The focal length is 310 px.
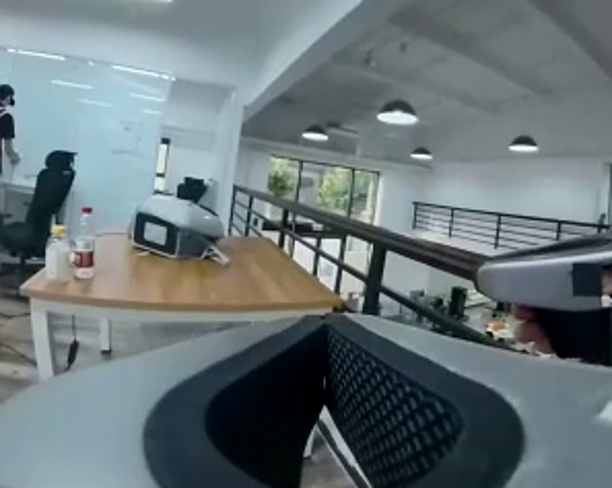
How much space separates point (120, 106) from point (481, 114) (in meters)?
7.326

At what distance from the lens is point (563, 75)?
4.008 meters

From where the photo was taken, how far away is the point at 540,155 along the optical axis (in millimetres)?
5340

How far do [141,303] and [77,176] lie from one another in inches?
148.58

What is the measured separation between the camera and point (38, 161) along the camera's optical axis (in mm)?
3285

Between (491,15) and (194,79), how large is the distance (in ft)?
13.877

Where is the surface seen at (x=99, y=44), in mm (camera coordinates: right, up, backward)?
(-2877, 2503, -3200)

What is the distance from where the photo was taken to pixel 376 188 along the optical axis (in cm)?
791.5

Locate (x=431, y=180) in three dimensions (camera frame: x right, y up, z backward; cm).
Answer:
(351.2, 167.2, -813.7)

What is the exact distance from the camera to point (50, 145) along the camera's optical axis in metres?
3.305

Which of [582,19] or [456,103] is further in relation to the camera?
[456,103]

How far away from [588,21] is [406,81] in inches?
126.84

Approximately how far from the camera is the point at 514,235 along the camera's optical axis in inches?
241.70

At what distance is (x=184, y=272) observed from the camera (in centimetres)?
120.6

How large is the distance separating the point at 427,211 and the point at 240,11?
682.3 cm

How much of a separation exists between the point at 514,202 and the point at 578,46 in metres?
3.706

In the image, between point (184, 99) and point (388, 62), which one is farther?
point (184, 99)

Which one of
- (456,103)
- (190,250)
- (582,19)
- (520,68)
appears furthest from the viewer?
(456,103)

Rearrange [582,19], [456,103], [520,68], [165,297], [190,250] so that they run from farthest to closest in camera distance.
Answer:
[456,103] → [520,68] → [582,19] → [190,250] → [165,297]

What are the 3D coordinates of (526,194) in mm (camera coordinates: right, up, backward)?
(4737, 837, -5768)

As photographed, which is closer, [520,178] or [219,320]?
[219,320]

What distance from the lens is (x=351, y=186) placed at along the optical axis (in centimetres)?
762.5

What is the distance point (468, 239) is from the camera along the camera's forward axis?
720.5cm
